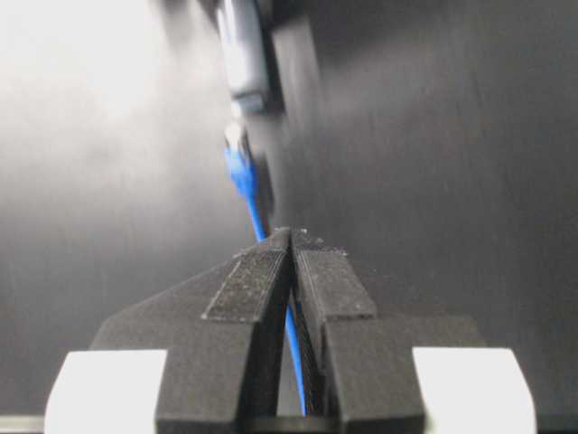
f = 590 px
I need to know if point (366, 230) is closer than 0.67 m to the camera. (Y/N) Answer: Y
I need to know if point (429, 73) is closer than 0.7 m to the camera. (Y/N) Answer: Y
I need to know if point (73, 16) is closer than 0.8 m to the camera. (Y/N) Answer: Y
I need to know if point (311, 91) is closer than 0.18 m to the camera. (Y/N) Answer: N
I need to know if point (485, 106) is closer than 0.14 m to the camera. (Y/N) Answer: N
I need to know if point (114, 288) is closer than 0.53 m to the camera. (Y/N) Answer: Y
